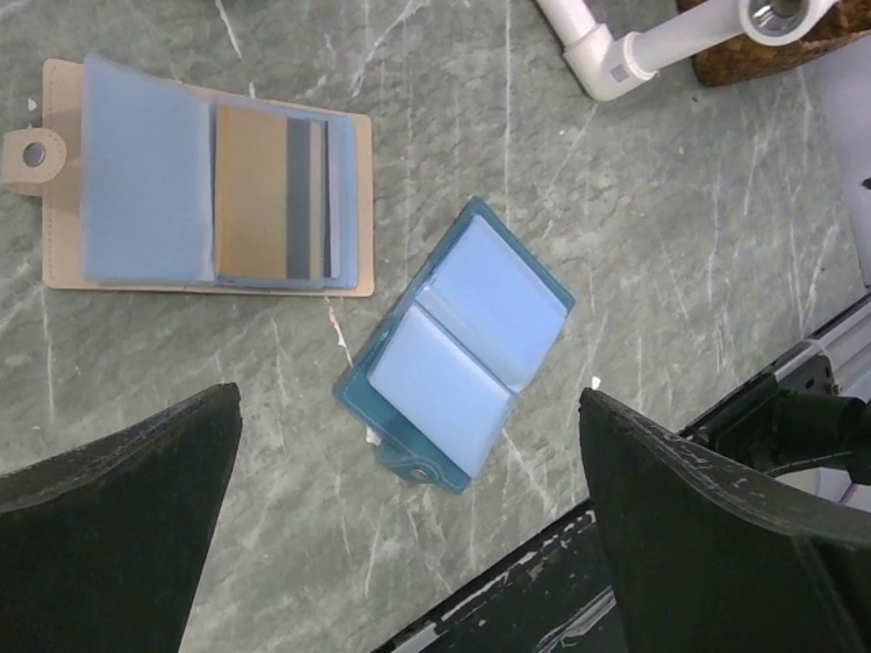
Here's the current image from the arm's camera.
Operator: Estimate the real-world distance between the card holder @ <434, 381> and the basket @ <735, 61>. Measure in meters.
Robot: Around 0.376 meters.
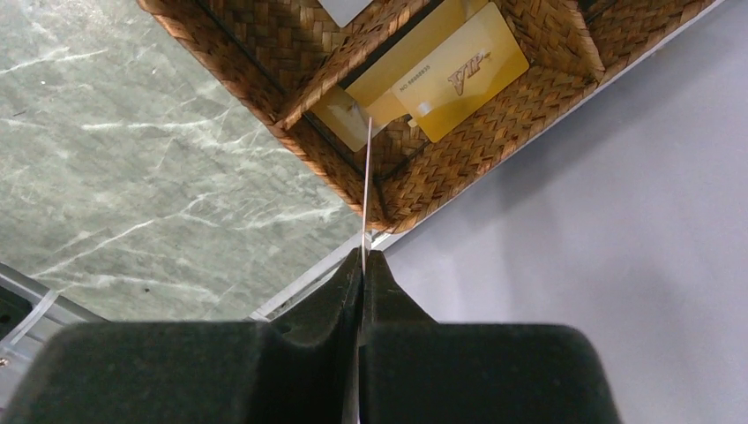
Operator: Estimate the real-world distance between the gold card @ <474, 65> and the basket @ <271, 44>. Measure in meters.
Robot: Around 0.136 meters.
